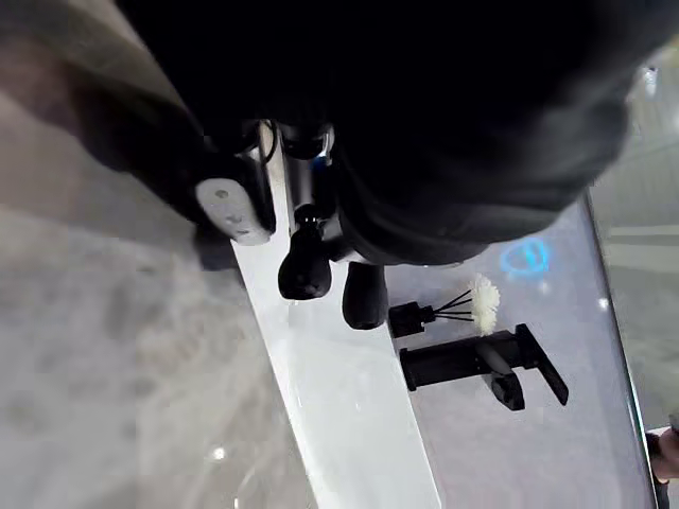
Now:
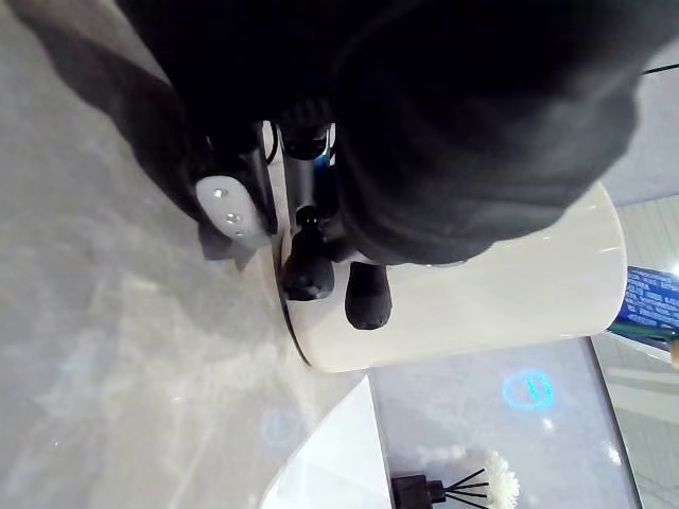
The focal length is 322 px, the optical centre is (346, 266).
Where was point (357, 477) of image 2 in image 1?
hidden
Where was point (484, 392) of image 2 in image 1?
hidden
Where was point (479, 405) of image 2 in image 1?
hidden
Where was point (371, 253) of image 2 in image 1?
on the gripper
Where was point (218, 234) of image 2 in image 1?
on the gripper
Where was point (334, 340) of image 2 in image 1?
hidden
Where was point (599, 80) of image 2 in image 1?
on the gripper
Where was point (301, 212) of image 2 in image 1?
on the gripper
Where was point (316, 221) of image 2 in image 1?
on the gripper
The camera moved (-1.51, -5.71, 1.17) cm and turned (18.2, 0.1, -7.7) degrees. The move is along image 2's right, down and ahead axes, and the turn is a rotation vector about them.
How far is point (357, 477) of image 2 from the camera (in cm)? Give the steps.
Same point in image 1: hidden, so can't triangulate
Estimated depth ≈ 33.3 cm
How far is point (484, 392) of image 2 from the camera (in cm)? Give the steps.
Same point in image 1: hidden, so can't triangulate
Estimated depth ≈ 43.5 cm
